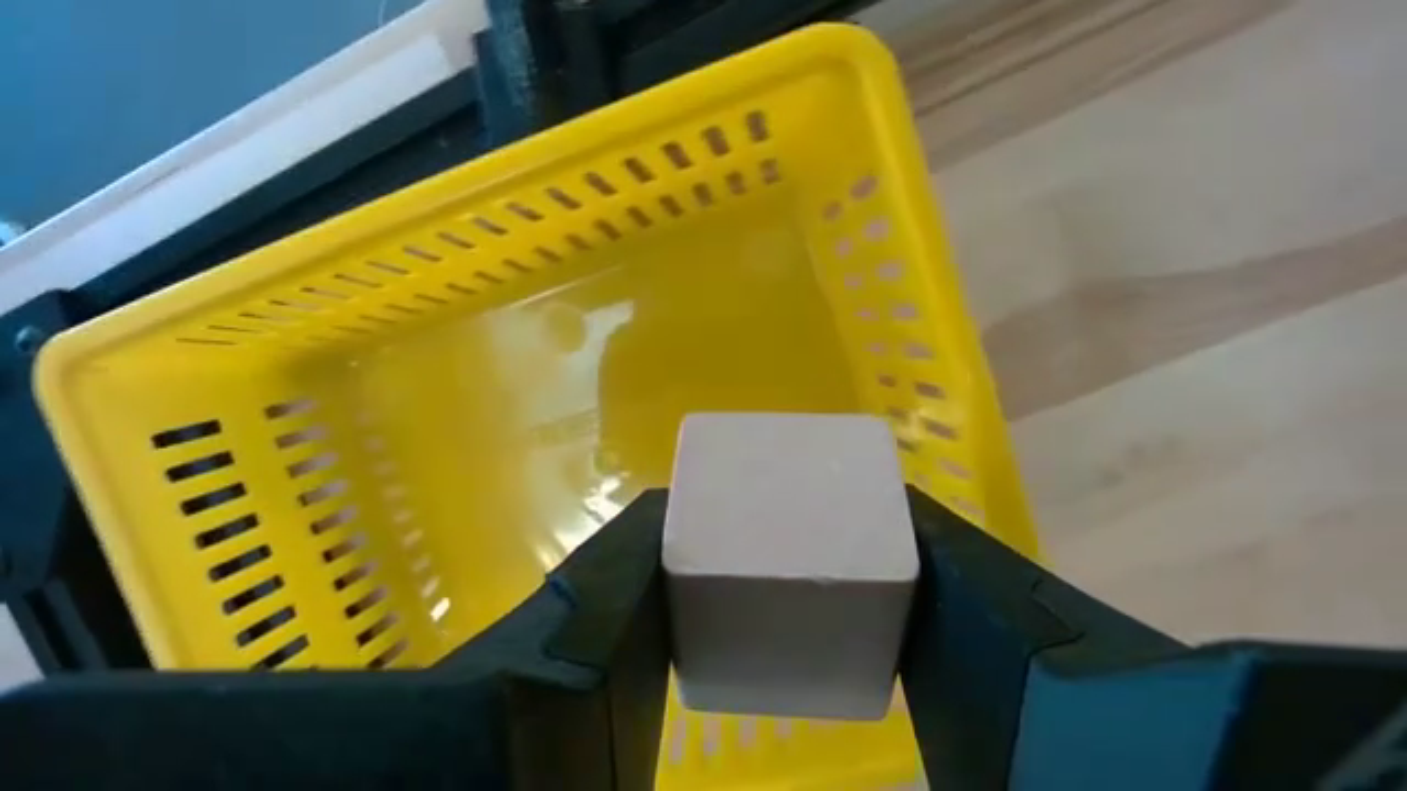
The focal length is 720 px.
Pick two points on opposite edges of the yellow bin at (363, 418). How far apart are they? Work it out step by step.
Actual size ≈ 14.8 cm
Opposite edges: (101, 538), (957, 279)
Size in the image = √((957 − 101)² + (538 − 279)²) = 894 px
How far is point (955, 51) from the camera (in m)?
0.14
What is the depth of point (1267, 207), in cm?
14.1
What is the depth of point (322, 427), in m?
0.17
